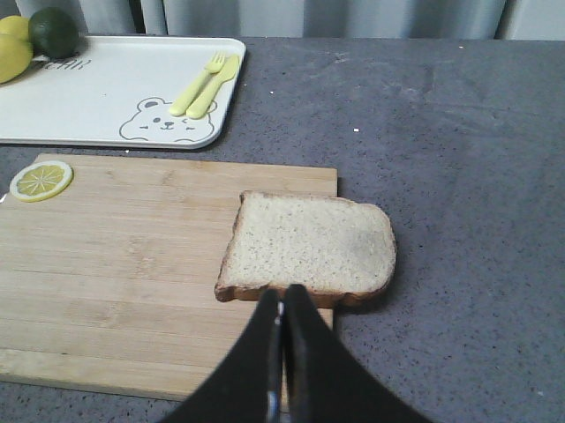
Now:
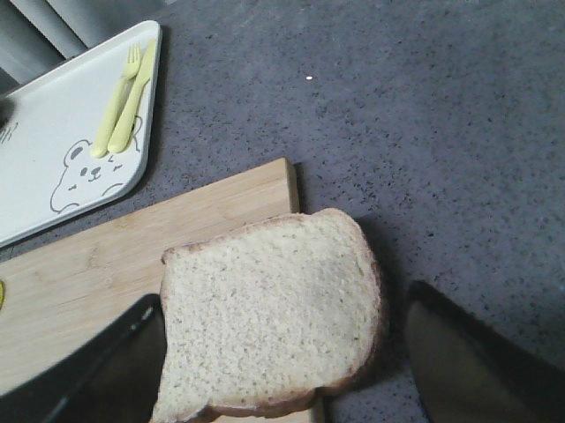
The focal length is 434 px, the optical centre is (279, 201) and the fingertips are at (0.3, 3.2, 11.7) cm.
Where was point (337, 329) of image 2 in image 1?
[365, 267]
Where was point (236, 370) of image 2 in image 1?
[292, 271]
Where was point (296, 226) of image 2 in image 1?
[346, 207]
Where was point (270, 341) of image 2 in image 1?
[319, 262]
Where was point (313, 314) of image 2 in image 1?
[351, 256]
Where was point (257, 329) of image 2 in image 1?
[310, 253]
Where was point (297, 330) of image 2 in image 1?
[338, 261]
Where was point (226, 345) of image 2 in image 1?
[286, 256]
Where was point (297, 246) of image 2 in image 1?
[345, 217]
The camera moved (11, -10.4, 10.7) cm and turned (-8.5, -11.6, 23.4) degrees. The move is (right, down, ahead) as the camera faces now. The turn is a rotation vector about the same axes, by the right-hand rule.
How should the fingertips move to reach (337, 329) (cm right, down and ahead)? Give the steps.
In image 1: (365, 267)
Lens distortion: small
Corrected for the turn = (365, 267) rotated by (8.5, 11.6, -23.4) degrees = (466, 145)
Parallax in y = 145 − 329 = -184 px
Pixels from centre = 145 − 201 = -56 px
Depth = (focal length × move down − pixels from centre × move ahead) / parallax = (434 × (-10.4) − (-56) × 10.7) / (-184) = (-4513.6 − (-599.2)) / (-184) = -3914.4 / (-184) = 21.3 cm
Right of the camera = (x − centre x) × depth / focal length = (337 − 279) × 21.3 / 434 = 2.8 cm
Down from the camera = (y − centre y) × depth / focal length = (329 − 201) × 21.3 / 434 = 6.3 cm
Offset = (right, down, depth) − fingertips = (2.8, 6.3, 21.3) − (0.3, 3.2, 11.7) = (2.5, 3.1, 9.6) cm
If I closed now, would that point be between the fingertips? no
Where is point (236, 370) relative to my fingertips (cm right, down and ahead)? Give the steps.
In image 1: (292, 271)
Lens distortion: small
Corrected for the turn = (292, 271) rotated by (8.5, 11.6, -23.4) degrees = (393, 180)
Parallax in y = 180 − 370 = -190 px
Pixels from centre = 180 − 201 = -21 px
Depth = (focal length × move down − pixels from centre × move ahead) / parallax = (434 × (-10.4) − (-21) × 10.7) / (-190) = (-4513.6 − (-224.7)) / (-190) = -4288.9 / (-190) = 22.6 cm
Right of the camera = (x − centre x) × depth / focal length = (236 − 279) × 22.6 / 434 = -2.2 cm
Down from the camera = (y − centre y) × depth / focal length = (370 − 201) × 22.6 / 434 = 8.8 cm
Offset = (right, down, depth) − fingertips = (-2.2, 8.8, 22.6) − (0.3, 3.2, 11.7) = (-2.5, 5.6, 10.9) cm
If I closed now, would that point be between the fingertips? no
